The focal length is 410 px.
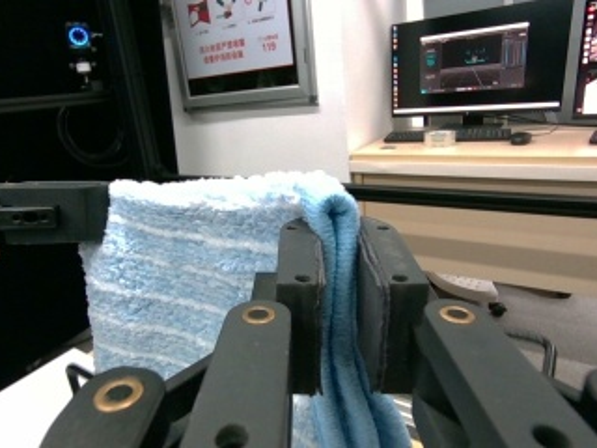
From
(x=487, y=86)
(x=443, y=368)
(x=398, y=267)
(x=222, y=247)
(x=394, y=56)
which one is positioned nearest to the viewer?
(x=443, y=368)

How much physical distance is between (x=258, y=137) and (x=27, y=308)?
1.01 m

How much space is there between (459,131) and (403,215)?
14.98 inches

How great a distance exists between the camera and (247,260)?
0.14m

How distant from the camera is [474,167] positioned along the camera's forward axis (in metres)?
1.16

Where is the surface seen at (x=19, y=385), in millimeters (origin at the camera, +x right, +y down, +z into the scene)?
(-403, 233, 580)

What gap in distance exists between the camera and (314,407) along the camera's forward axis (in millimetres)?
95

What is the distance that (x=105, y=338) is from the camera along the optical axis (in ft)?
0.56

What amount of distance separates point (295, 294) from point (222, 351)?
0.068ft

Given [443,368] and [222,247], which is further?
[222,247]

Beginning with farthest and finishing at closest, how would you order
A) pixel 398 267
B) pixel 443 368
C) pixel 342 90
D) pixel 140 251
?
pixel 342 90, pixel 140 251, pixel 398 267, pixel 443 368

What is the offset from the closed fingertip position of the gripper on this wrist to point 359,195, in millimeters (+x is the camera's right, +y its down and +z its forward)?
(153, -86, 969)

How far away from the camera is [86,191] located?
16.8 centimetres

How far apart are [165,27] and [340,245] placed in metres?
1.70

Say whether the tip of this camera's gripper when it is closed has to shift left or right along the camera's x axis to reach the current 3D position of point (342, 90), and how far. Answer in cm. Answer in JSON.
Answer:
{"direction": "right", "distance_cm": 13.3}

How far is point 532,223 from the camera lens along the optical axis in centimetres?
119.0

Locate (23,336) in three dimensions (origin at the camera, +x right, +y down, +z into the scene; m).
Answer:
(-0.943, 0.387, 1.375)

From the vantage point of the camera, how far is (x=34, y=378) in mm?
593

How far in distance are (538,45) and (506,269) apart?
2.476 feet

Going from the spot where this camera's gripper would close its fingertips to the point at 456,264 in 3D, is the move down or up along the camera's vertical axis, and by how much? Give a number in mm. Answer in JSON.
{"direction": "down", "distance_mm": 127}

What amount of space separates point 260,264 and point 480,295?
68.50 inches

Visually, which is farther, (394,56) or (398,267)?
(394,56)

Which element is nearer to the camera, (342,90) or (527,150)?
(527,150)

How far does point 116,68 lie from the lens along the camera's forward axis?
1381 millimetres

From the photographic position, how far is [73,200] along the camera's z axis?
16.7 centimetres

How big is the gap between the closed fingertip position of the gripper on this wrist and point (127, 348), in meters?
0.11

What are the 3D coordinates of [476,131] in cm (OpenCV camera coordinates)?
(63.4, -32.9, 143.6)
